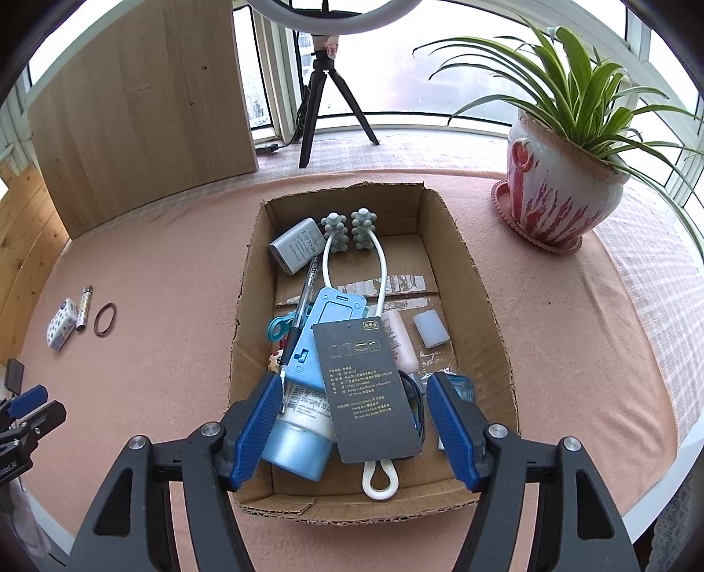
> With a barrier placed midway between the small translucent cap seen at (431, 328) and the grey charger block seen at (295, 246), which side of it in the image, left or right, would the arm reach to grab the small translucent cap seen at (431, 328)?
right
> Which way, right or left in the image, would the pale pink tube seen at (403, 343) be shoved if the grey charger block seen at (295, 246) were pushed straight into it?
right
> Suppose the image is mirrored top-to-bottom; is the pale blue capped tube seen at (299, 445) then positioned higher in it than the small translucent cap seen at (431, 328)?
yes
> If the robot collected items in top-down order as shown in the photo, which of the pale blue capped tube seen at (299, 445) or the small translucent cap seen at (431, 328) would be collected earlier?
the small translucent cap
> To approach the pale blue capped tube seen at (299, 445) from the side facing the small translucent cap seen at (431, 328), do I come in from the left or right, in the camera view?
right
